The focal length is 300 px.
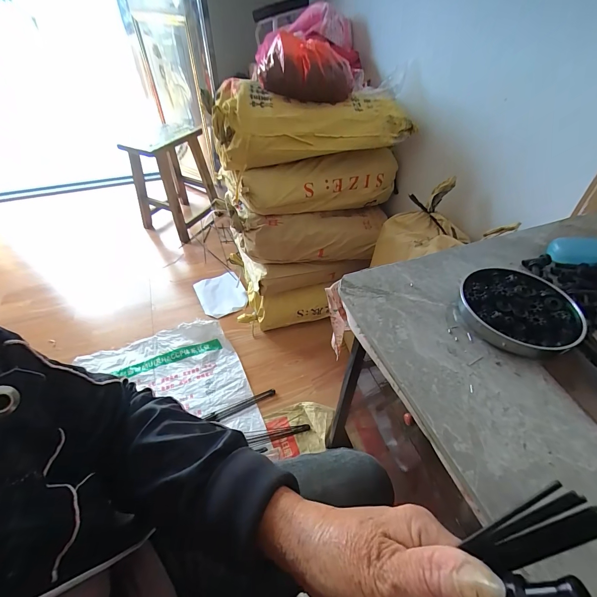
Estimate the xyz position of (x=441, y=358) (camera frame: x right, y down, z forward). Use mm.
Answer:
(172, 72, 364)

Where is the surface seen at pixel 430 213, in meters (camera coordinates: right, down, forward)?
(0.419, -0.270, 0.964)

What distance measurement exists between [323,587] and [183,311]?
148.5cm

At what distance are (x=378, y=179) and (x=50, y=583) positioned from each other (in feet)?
4.243

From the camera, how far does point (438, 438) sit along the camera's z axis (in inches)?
11.87

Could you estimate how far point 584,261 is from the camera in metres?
0.480

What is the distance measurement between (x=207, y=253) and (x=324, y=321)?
3.056 feet

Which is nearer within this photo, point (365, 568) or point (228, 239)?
point (365, 568)

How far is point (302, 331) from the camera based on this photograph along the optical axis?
1420mm

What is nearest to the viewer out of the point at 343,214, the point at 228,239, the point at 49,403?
the point at 49,403

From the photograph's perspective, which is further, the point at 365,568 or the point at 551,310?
the point at 551,310

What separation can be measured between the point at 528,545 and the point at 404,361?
0.734 feet

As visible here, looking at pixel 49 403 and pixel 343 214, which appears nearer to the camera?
pixel 49 403

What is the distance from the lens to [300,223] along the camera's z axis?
117.6 cm

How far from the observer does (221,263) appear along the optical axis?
5.868ft

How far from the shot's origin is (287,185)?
1.038 m

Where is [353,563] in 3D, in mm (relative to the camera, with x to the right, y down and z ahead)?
(30, 144, 164)

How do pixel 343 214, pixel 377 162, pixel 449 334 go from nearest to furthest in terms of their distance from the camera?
pixel 449 334 < pixel 377 162 < pixel 343 214

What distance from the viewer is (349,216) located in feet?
4.161

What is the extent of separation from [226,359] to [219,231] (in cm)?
108.8

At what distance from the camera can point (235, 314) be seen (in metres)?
1.481

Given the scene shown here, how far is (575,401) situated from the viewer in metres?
0.332

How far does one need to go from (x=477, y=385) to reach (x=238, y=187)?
2.977 feet
